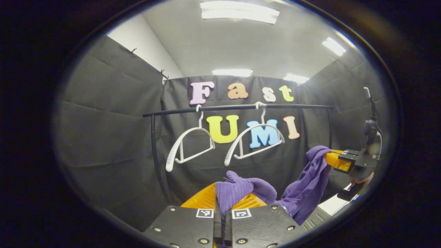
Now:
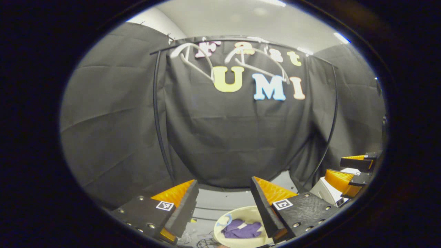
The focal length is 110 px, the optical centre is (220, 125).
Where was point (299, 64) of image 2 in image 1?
[292, 99]
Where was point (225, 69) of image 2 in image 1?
[220, 118]
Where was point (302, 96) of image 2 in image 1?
[297, 135]
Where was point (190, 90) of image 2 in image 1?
[187, 141]
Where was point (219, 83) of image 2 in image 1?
[215, 135]
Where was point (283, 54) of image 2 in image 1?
[276, 91]
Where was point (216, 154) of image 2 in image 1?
hidden
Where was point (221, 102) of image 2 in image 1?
[218, 153]
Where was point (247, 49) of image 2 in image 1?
[240, 92]
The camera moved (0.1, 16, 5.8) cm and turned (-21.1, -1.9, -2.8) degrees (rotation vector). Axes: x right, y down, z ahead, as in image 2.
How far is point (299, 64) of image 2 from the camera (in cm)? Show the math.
In image 1: (292, 99)
Lens distortion: too large to triangulate
Depth ≈ 92.2 cm
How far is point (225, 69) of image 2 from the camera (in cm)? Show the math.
In image 1: (220, 118)
Lens distortion: too large to triangulate
Depth ≈ 97.4 cm
